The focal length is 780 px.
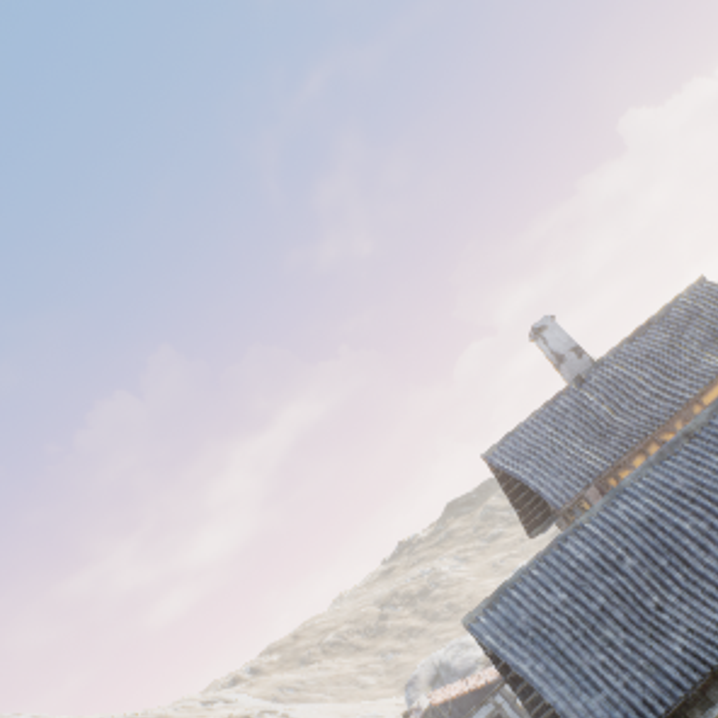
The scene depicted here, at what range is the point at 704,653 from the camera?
10674 mm

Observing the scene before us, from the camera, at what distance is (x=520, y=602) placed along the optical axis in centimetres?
1307

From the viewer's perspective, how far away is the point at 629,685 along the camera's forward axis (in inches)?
426

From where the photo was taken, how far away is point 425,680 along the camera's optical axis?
55050 mm

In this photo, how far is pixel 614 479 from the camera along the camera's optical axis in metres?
22.1

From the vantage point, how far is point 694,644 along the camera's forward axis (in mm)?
10875

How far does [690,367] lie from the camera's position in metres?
23.6

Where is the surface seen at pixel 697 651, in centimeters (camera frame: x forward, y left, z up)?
(1073, -521, -448)

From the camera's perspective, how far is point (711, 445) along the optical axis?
13.9 m

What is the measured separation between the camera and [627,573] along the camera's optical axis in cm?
1258

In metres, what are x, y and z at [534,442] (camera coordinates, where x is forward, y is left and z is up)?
(24.17, -5.67, -2.73)

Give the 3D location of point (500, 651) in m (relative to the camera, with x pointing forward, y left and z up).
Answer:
(12.48, -2.43, -5.03)

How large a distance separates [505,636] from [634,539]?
2.91 meters

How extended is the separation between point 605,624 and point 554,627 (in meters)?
0.88

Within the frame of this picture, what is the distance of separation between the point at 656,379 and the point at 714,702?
14685 millimetres
